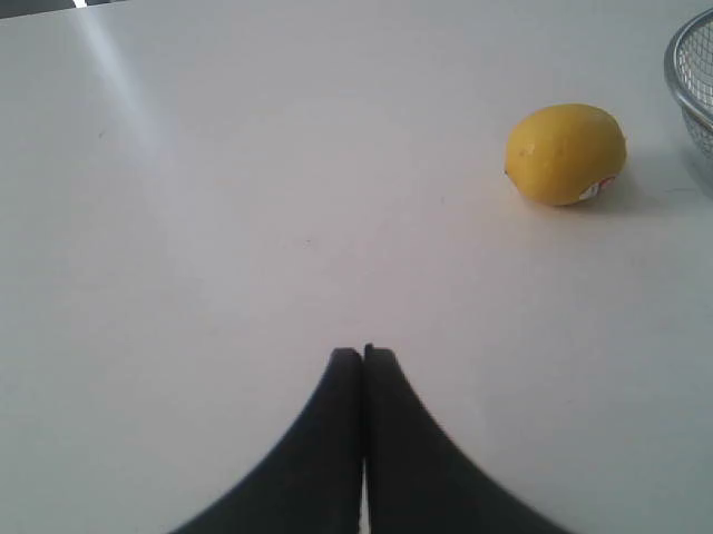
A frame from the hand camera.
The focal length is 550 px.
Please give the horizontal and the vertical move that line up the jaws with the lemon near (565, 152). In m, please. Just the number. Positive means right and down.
0.106, -0.016

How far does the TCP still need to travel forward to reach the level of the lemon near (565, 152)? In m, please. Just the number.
0.179

